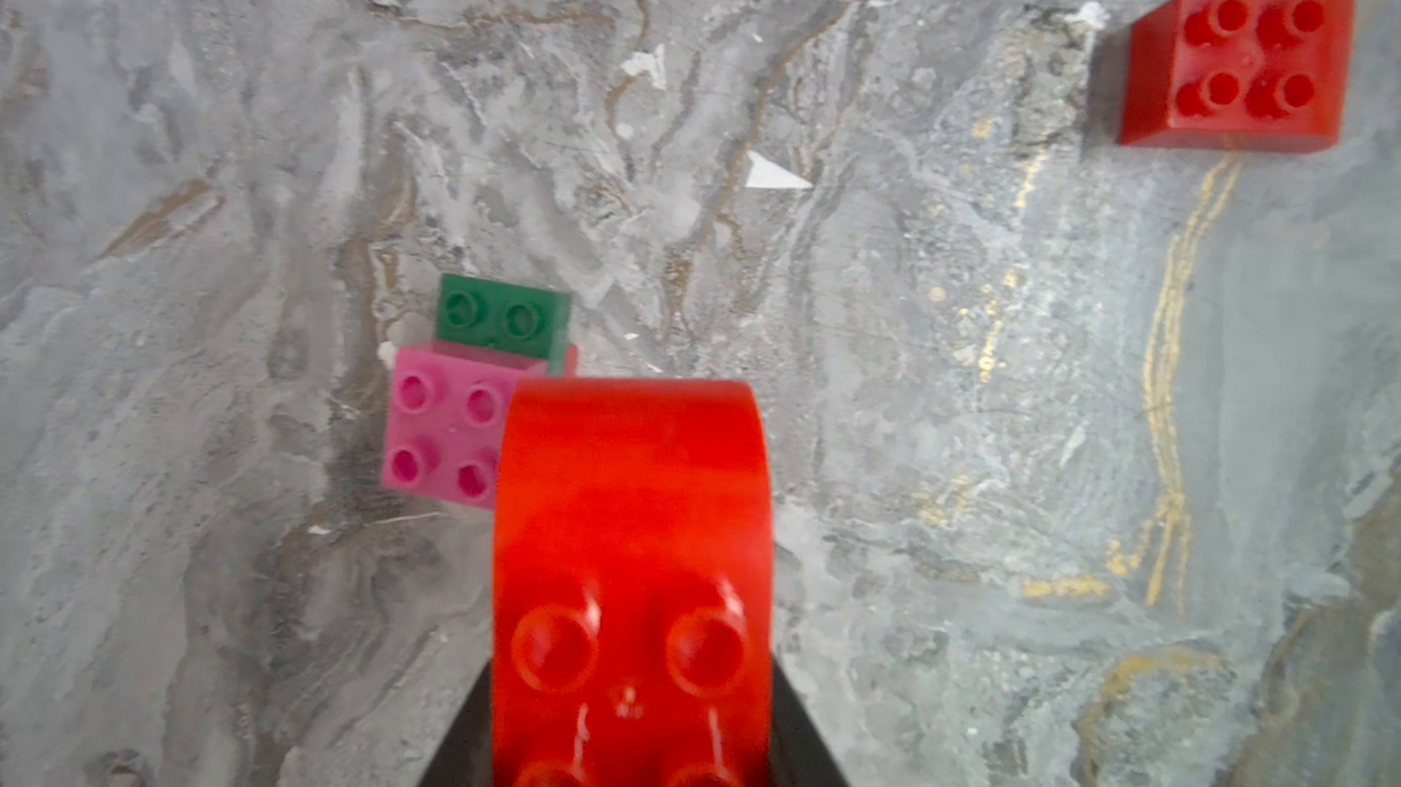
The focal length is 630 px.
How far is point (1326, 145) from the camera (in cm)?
15.8
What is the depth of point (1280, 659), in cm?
17.3
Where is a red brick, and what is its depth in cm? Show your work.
Pixel: (628, 523)
Endpoints: (493, 610), (771, 614)
Size in the image = √((771 - 493)² + (614 - 610)²) = 278 px
True size ≈ 3.1 cm
Depth = focal length × true size / size in the image = 630 × 3.1 / 278 = 7.0 cm
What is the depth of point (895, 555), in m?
0.19
